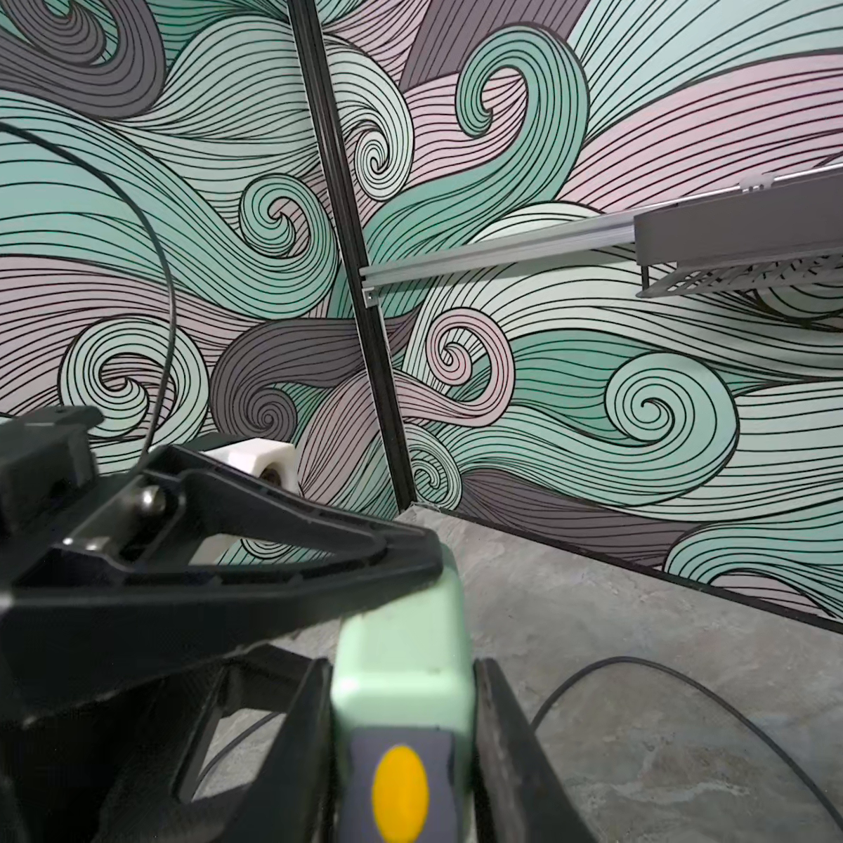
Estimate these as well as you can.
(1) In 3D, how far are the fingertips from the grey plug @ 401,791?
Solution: approx. 3 cm
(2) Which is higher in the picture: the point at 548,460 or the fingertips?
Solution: the point at 548,460
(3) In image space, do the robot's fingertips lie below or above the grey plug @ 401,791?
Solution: above
